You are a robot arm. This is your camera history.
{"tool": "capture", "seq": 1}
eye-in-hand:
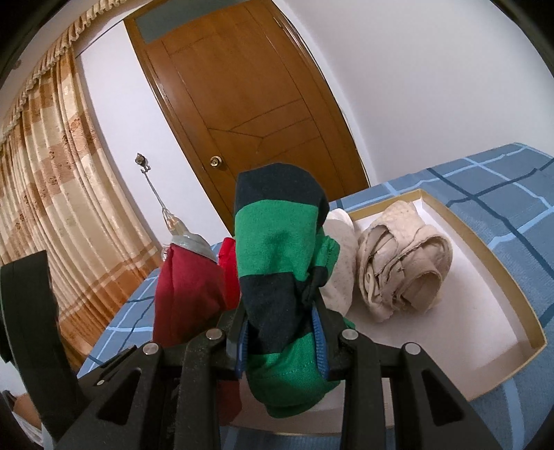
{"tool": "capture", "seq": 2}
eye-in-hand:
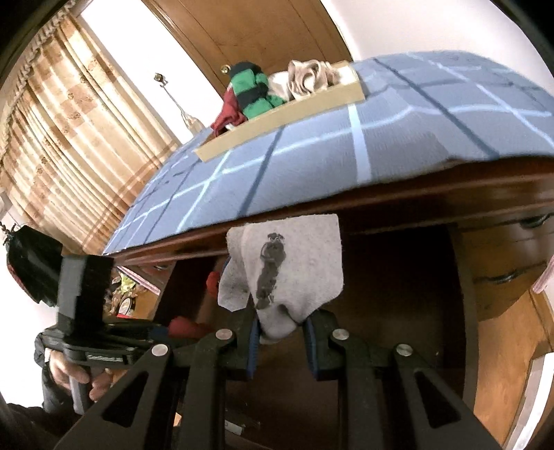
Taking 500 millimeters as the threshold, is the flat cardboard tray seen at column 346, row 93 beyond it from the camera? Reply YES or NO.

NO

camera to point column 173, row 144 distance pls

about 1260 millimeters

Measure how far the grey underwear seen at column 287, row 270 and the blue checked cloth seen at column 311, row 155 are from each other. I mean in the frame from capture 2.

about 138 millimeters

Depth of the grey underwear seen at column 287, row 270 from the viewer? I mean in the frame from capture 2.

about 91 millimeters

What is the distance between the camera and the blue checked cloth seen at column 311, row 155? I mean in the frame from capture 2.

about 189 millimeters

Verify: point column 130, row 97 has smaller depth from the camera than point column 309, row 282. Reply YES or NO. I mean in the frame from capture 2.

NO

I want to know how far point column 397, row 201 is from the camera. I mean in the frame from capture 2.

about 126 millimeters

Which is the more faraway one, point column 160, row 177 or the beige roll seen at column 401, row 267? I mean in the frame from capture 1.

point column 160, row 177

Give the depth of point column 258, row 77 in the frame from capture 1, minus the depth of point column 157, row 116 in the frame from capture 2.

-191 millimeters

